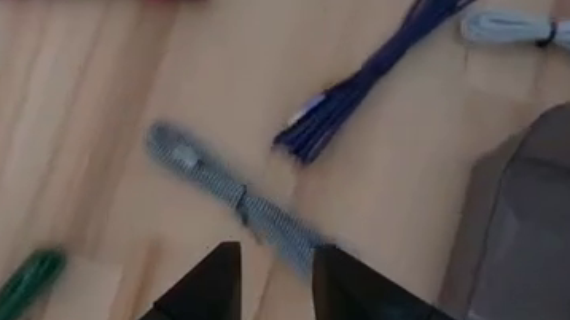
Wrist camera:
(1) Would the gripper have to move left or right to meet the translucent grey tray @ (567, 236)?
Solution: right
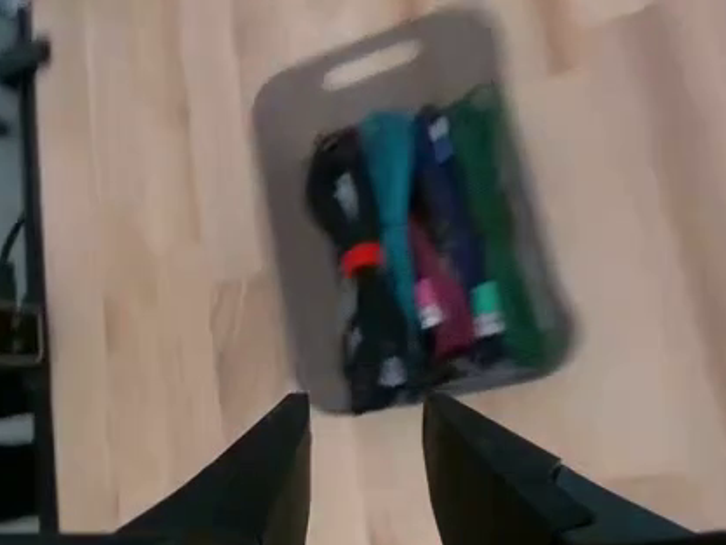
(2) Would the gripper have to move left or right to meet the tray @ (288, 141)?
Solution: left
